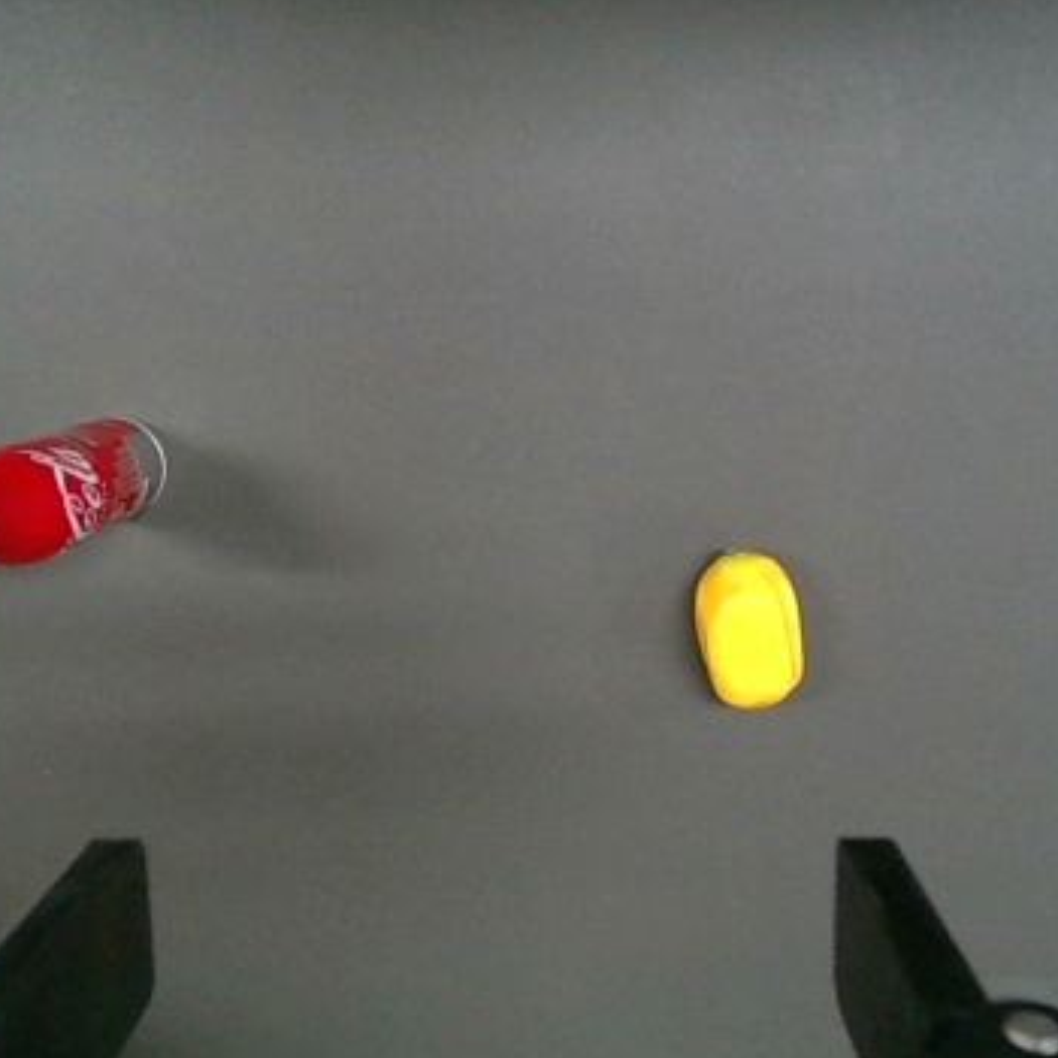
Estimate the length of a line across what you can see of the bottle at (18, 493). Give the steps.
True size ≈ 4.9 cm
Edges: (4, 450), (41, 561)
Size in the image = sqrt((41 - 4)^2 + (561 - 450)^2) = 117 px
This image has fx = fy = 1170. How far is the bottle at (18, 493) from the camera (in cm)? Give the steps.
Distance = focal length * true size / size in the image = 1170 * 4.9 / 117 = 49.0 cm
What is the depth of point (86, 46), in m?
0.57
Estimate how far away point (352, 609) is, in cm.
61.1
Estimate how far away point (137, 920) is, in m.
0.14
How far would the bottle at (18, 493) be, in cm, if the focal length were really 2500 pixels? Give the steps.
Distance = focal length * true size / size in the image = 2500 * 4.9 / 117 = 104.7 cm
